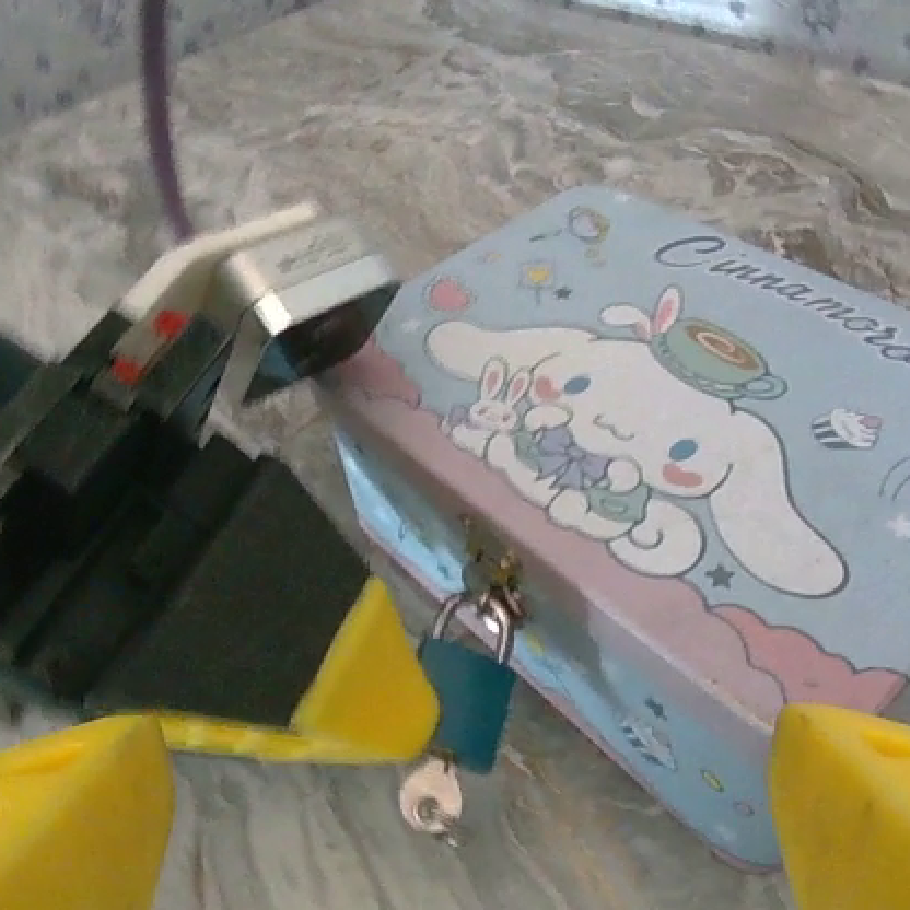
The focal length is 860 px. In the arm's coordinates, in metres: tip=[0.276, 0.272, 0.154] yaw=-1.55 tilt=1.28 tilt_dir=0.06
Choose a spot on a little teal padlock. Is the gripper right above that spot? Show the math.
Little teal padlock: at (469, 698)
Spot straight below the gripper: below the image
Offset right in the image ≈ -0.010 m
Offset up in the image ≈ 0.058 m
Image right, in the arm's axes = (cos(yaw), sin(yaw)) = (cos(-1.55), sin(-1.55)) = (0.021, -1.000)
Image up, in the arm's axes = (-sin(yaw), cos(yaw)) = (1.000, 0.021)
Move = offset right · image right + offset up · image up = -0.010 · (0.021, -1.000) + 0.058 · (1.000, 0.021) = (0.058, 0.011) m
Goal = tip + move = (0.276, 0.272) + (0.058, 0.011) = (0.334, 0.283) m
Length of the move = √(0.058² + 0.011²) = 0.059 m
Lined up (within 0.02 m)? 0.059 ≥ 0.02, so no
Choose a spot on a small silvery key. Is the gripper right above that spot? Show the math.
Small silvery key: at (432, 797)
Spot straight below the gripper: below the image
Offset right in the image ≈ -0.019 m
Offset up in the image ≈ 0.039 m
Image right, in the arm's axes = (cos(yaw), sin(yaw)) = (cos(-1.55), sin(-1.55)) = (0.021, -1.000)
Image up, in the arm's axes = (-sin(yaw), cos(yaw)) = (1.000, 0.021)
Move = offset right · image right + offset up · image up = -0.019 · (0.021, -1.000) + 0.039 · (1.000, 0.021) = (0.039, 0.020) m
Goal = tip + move = (0.276, 0.272) + (0.039, 0.020) = (0.315, 0.292) m
Length of the move = √(0.039² + 0.020²) = 0.044 m
Lined up (within 0.02 m)? 0.044 ≥ 0.02, so no
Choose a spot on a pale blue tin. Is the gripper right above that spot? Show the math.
Pale blue tin: at (862, 462)
Spot straight below the gripper: below the image
Offset right in the image ≈ 0.085 m
Offset up in the image ≈ 0.093 m
Image right, in the arm's axes = (cos(yaw), sin(yaw)) = (cos(-1.55), sin(-1.55)) = (0.021, -1.000)
Image up, in the arm's axes = (-sin(yaw), cos(yaw)) = (1.000, 0.021)
Move = offset right · image right + offset up · image up = 0.085 · (0.021, -1.000) + 0.093 · (1.000, 0.021) = (0.095, -0.083) m
Goal = tip + move = (0.276, 0.272) + (0.095, -0.083) = (0.371, 0.189) m
Length of the move = √(0.095² + (-0.083)²) = 0.126 m
Lined up (within 0.02 m)? 0.126 ≥ 0.02, so no
